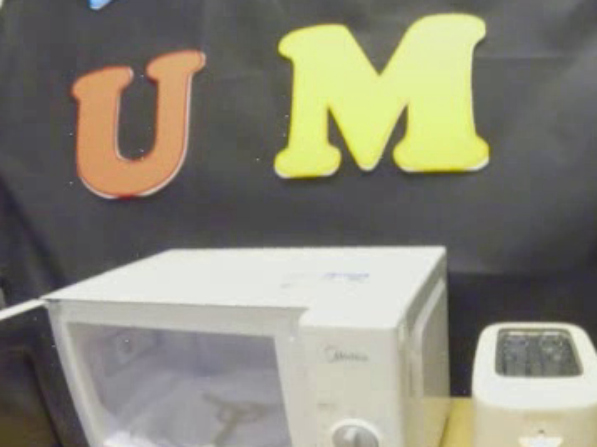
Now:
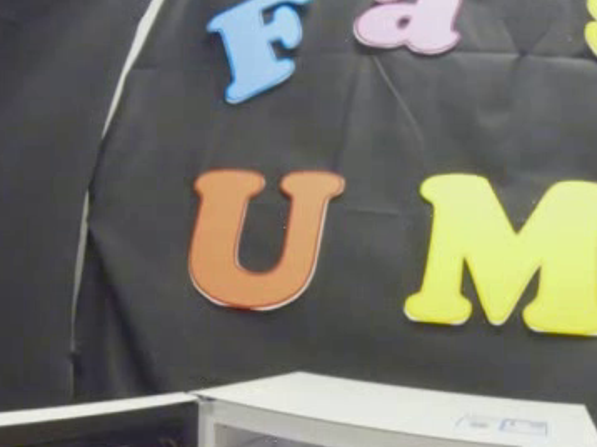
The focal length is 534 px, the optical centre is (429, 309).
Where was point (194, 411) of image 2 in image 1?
[45, 314]
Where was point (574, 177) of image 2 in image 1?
[437, 11]
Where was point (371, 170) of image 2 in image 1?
[229, 40]
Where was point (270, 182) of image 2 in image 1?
[138, 72]
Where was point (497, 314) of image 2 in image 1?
[367, 158]
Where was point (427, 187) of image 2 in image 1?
[285, 44]
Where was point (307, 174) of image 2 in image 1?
[170, 56]
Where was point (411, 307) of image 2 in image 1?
[281, 165]
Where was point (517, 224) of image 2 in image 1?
[380, 65]
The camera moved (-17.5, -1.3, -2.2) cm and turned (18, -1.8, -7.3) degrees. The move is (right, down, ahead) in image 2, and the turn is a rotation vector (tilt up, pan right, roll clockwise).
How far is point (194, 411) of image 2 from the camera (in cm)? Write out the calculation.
Match in image 1: (45, 314)
Lens distortion: too large to triangulate
Depth ≈ 51.7 cm
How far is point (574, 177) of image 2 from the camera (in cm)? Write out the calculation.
Match in image 1: (437, 11)
Lens distortion: too large to triangulate
Depth ≈ 92.5 cm
